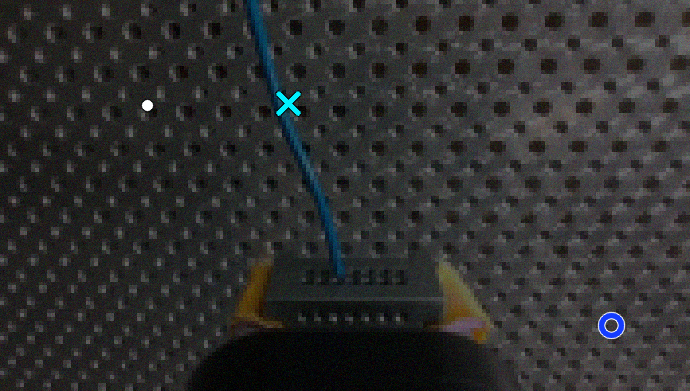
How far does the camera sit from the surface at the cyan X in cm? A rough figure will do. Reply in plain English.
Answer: Estimated at 25cm.
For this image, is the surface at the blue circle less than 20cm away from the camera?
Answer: No
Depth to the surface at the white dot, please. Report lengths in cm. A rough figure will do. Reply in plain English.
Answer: The surface at the white dot sits about 26cm away.
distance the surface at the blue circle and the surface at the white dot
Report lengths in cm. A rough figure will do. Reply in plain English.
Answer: They're about 29cm apart.
